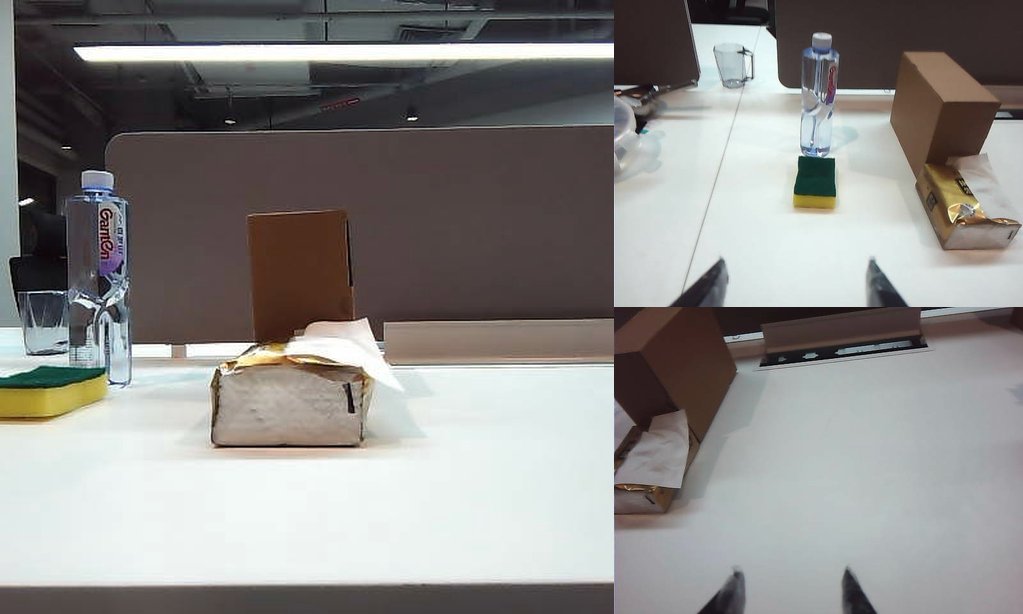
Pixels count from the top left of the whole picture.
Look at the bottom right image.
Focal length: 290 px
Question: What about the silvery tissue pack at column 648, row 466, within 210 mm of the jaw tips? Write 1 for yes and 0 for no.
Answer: 0

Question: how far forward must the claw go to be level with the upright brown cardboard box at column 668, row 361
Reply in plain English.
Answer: 384 mm along the approach axis.

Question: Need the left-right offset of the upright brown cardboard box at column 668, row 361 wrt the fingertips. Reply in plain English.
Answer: Roughly 230 mm left.

